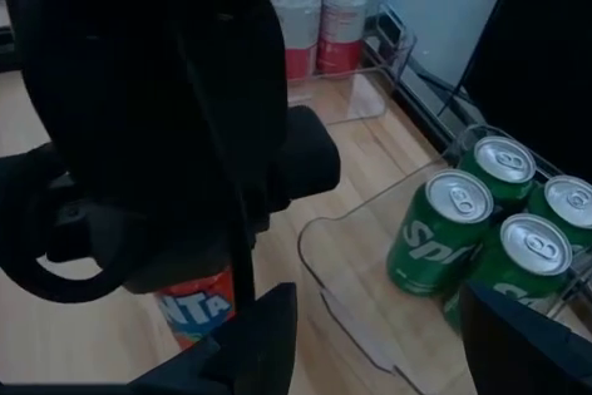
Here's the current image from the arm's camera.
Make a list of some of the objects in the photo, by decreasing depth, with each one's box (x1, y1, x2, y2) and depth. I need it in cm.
1. clear plastic tray: [288, 5, 415, 124]; 58.7 cm
2. red and white can: [317, 0, 367, 74]; 55.0 cm
3. green Sprite can: [460, 137, 536, 208]; 35.1 cm
4. green Sprite can: [386, 169, 493, 296]; 31.2 cm
5. green Sprite can: [467, 213, 572, 305]; 29.5 cm

